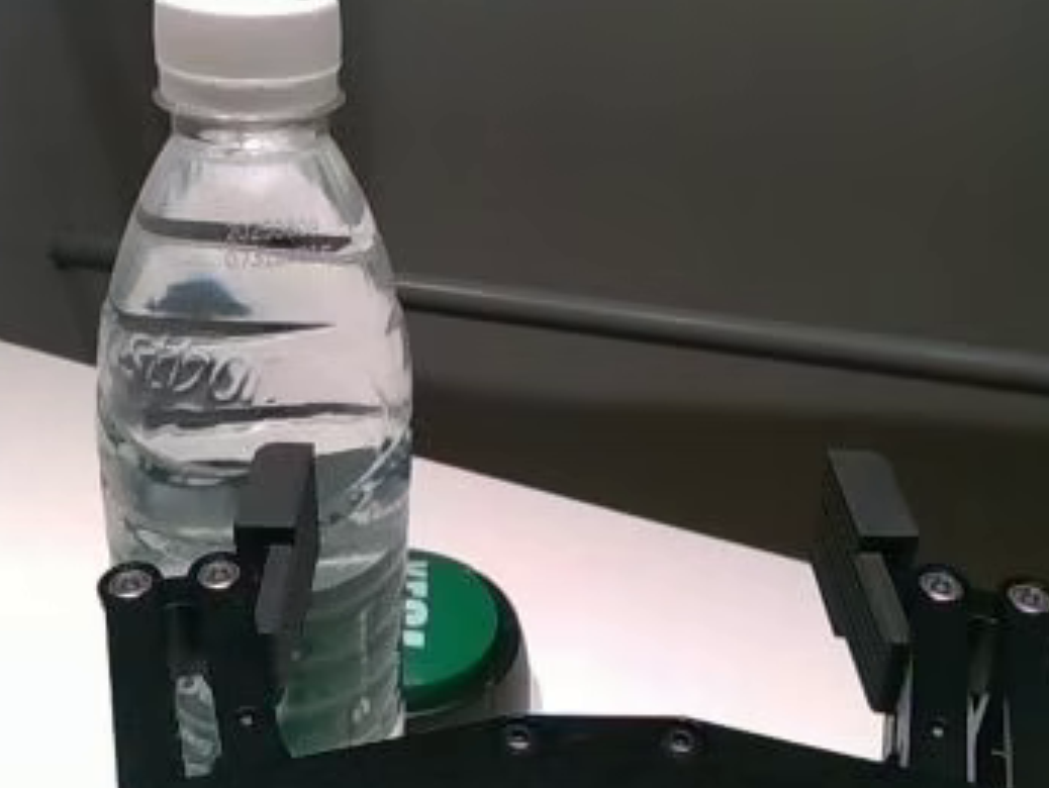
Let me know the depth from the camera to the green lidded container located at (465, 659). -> 33.0 cm.
